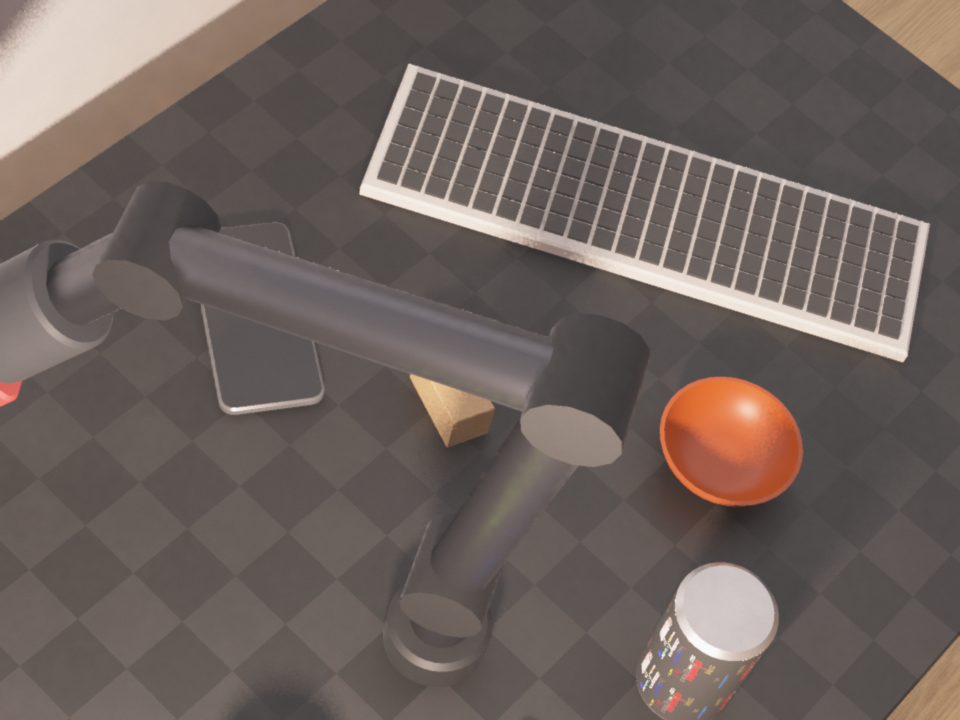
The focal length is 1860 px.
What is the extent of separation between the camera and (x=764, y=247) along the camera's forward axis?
143.7 centimetres

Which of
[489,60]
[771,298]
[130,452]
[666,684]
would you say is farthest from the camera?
[489,60]

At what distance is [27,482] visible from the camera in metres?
1.26

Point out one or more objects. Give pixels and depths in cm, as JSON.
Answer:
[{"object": "can", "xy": [706, 642], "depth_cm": 114.0}, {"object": "keyboard", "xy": [650, 211], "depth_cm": 144.3}]

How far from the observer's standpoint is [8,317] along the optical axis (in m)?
1.07

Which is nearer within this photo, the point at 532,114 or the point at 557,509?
the point at 557,509

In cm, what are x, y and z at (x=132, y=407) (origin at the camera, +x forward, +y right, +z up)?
(130.5, -24.4, -3.3)

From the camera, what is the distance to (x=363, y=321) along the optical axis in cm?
97.3

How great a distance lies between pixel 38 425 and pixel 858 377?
60.4 cm

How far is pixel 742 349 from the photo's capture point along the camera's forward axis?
140.5cm

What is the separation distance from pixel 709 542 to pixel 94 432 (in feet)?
1.44

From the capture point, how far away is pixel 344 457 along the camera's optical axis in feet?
4.29

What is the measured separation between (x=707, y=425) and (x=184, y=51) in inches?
21.36

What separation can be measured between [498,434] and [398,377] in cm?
8.4

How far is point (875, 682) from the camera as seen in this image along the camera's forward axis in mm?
1278

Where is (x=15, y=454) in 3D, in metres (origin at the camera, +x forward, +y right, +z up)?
(1.274, -0.318, -0.065)

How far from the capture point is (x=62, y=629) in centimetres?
121.3

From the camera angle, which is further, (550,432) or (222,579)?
(222,579)
